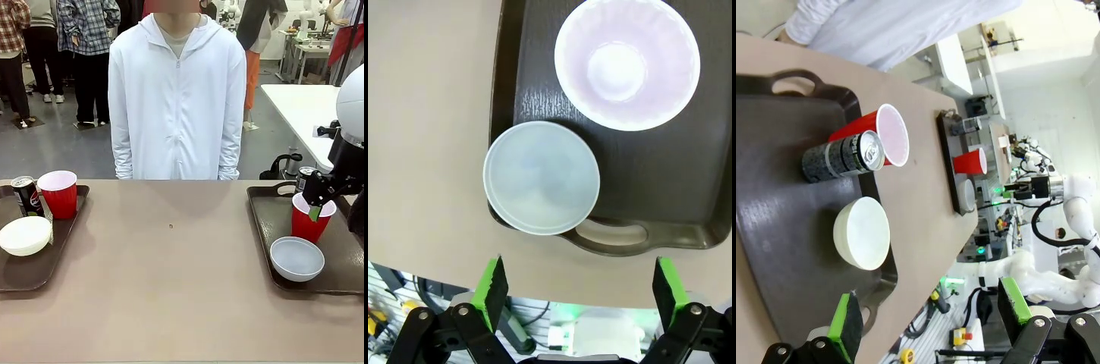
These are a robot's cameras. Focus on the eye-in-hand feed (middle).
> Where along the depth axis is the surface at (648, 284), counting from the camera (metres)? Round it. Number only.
0.34
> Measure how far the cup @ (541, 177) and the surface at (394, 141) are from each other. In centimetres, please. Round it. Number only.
21
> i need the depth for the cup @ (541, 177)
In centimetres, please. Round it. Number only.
31
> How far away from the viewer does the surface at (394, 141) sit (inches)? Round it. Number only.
13
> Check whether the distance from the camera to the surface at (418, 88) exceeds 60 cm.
No
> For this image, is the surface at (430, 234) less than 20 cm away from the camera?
No
